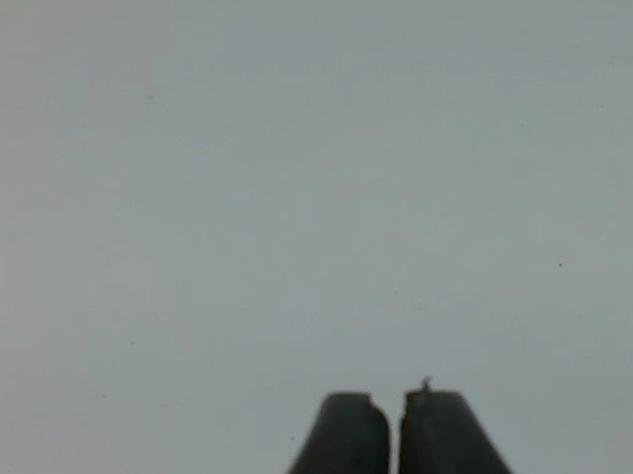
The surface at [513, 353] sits 30.7cm from the camera.
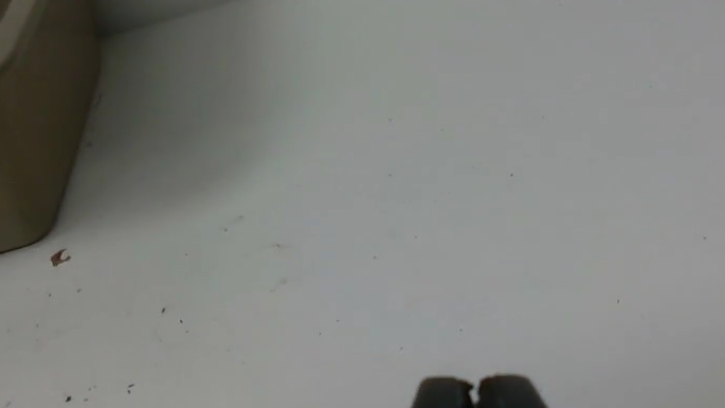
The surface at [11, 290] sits 41.8cm from the camera.
